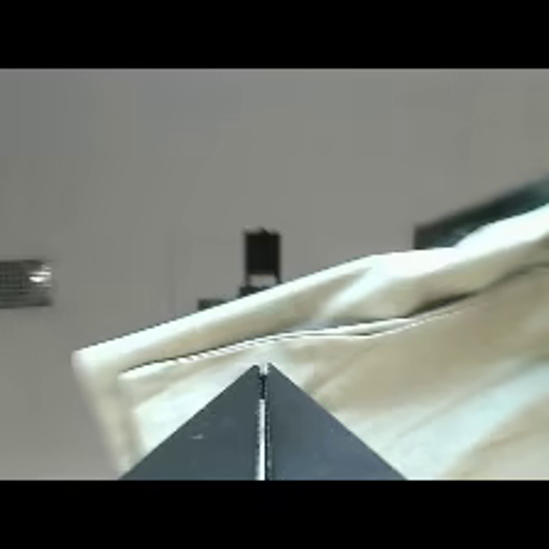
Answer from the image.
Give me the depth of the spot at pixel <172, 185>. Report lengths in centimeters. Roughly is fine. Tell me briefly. The range from the camera to the spot at pixel <172, 185> is 34cm.
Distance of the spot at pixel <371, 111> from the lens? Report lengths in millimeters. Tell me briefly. Seen from the camera, the spot at pixel <371, 111> lies at a depth of 335mm.
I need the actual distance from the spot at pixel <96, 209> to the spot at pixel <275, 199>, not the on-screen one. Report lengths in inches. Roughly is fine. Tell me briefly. Between the spot at pixel <96, 209> and the spot at pixel <275, 199>, the distance is 4in.
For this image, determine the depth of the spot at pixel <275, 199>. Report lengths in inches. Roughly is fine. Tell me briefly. In camera coordinates, the spot at pixel <275, 199> has a depth of 13in.
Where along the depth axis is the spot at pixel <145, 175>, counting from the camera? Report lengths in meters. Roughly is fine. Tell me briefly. The spot at pixel <145, 175> appears at a camera distance of 0.34m.
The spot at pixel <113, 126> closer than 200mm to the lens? Nope.
